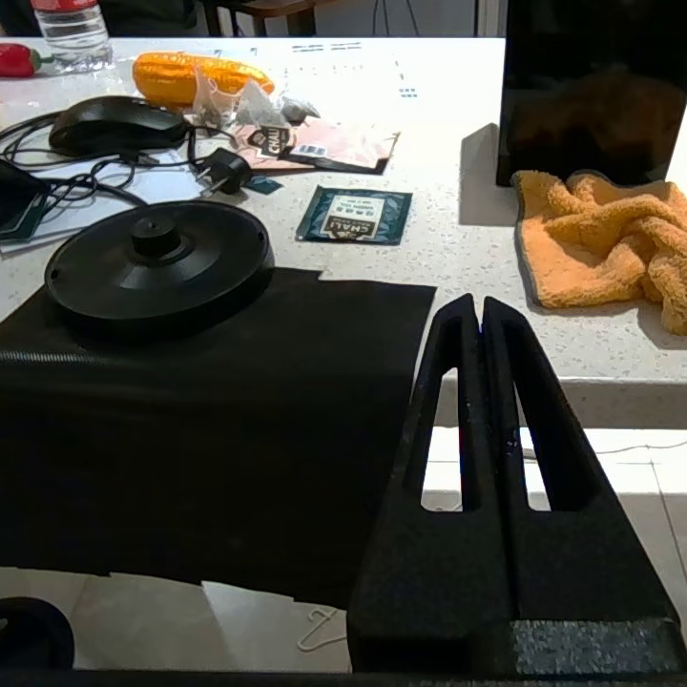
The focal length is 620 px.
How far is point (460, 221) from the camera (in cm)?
43.6
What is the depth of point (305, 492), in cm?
31.4
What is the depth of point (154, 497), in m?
0.32
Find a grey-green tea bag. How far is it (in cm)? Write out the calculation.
Position in the image: (350, 213)
Endpoints: (305, 213), (405, 218)
Apparent span = √((405 − 305)² + (218 − 213)²) = 100 px
Actual span ≈ 6.9 cm
Distance from the camera = focal length × actual span ÷ apparent span = 620 × 6.9 ÷ 100 = 42.8 cm
